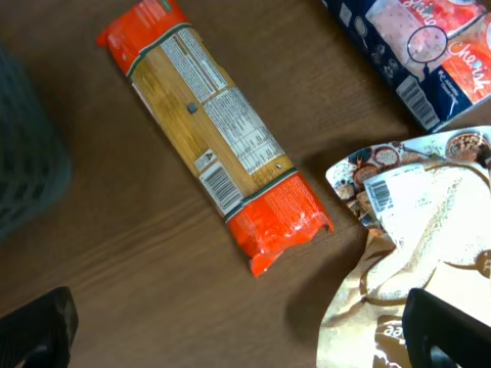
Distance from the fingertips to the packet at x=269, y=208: 7.9 inches.
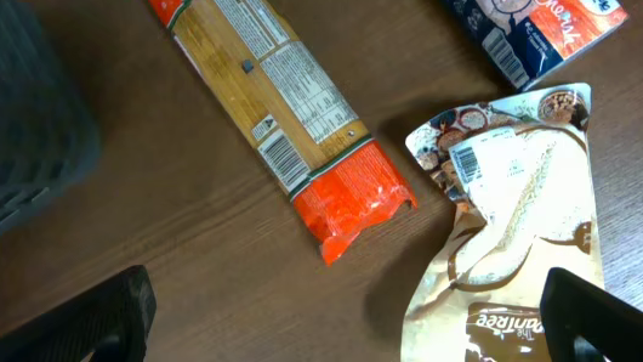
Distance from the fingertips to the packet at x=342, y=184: 8.0 inches.
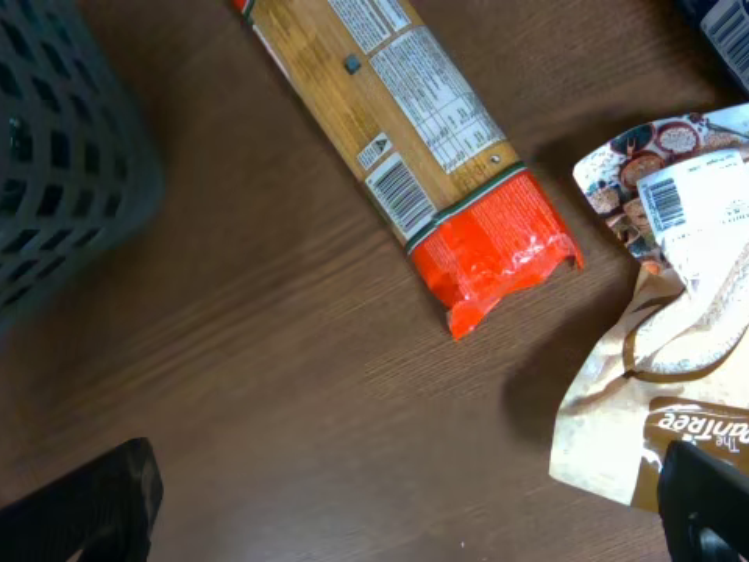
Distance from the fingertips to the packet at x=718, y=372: 9.1 inches.
